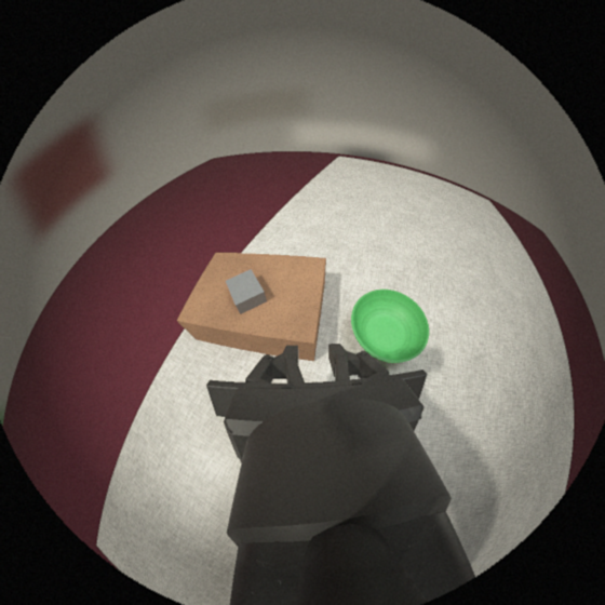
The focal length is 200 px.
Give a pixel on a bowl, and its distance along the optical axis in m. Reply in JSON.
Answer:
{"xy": [390, 325], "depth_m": 0.262}

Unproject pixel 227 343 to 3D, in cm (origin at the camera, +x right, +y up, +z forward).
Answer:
(-9.7, -5.2, 24.5)

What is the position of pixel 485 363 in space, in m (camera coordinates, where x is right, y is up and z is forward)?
(0.285, -0.095, 0.212)

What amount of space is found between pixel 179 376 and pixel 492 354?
480mm

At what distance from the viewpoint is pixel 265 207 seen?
1870 mm

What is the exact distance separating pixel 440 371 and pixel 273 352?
0.739ft

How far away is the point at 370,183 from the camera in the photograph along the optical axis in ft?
1.933

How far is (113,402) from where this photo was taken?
0.752 meters

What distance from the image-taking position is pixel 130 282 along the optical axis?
1.368 metres

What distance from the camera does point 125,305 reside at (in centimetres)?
121.0

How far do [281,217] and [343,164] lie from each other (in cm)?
54.6

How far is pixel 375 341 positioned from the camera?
24.9 centimetres

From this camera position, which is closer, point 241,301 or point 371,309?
point 241,301

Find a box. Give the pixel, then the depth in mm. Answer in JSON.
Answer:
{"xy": [268, 319], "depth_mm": 218}

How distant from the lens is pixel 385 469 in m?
0.029

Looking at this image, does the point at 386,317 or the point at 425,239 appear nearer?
the point at 386,317

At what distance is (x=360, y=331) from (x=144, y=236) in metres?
2.722

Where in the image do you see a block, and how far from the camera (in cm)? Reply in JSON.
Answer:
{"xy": [245, 292], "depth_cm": 21.8}

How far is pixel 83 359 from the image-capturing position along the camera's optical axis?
2.962ft
